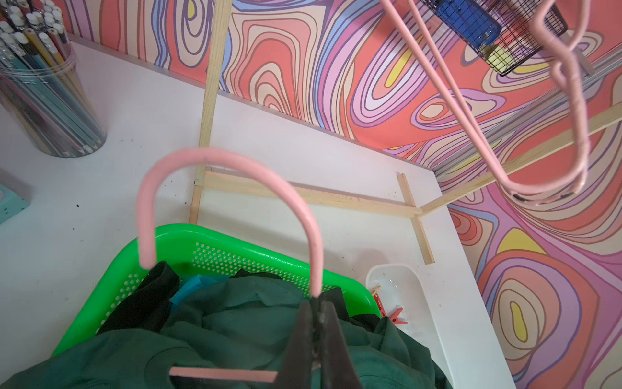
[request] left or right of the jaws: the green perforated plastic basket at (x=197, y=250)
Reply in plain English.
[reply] My answer: left.
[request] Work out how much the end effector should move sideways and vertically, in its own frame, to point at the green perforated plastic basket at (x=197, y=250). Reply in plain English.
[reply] Shift 6.3 inches left and 4.6 inches down.
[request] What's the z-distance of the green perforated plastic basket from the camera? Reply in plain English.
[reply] I'd estimate 11.9 inches.
